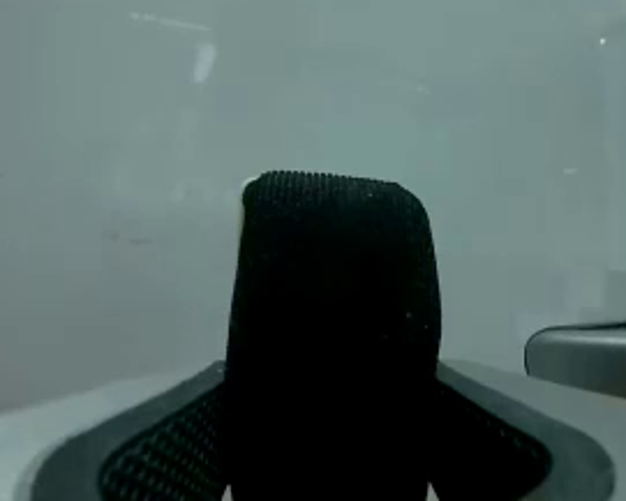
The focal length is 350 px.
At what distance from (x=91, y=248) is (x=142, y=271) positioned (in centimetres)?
2.9

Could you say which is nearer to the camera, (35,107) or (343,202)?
(343,202)

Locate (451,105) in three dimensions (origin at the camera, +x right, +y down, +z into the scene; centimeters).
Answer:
(10.3, -10.6, 23.2)

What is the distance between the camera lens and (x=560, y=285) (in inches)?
11.61

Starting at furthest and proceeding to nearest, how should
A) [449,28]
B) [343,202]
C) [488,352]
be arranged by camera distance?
[488,352] → [449,28] → [343,202]

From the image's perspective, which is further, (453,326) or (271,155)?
(453,326)

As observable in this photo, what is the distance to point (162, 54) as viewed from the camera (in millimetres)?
163

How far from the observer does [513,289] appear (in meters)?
0.269

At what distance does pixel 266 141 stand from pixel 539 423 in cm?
17.5

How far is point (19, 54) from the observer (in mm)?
136

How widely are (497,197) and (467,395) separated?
0.701ft

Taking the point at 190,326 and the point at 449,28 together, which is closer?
the point at 190,326

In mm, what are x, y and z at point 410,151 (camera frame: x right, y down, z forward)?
(65, -66, 222)

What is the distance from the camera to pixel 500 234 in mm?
258

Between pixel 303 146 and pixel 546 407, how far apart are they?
0.170 m

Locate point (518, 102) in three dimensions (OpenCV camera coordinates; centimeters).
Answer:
(18.2, -12.6, 25.9)

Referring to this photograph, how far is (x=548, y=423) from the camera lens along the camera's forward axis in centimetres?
6.7

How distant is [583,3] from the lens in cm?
30.5

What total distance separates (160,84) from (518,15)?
0.327 metres

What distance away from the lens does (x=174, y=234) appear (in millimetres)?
176

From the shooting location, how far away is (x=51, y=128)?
0.148 meters

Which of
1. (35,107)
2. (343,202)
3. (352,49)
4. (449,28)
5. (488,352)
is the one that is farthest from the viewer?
(488,352)

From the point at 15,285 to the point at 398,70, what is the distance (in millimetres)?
264
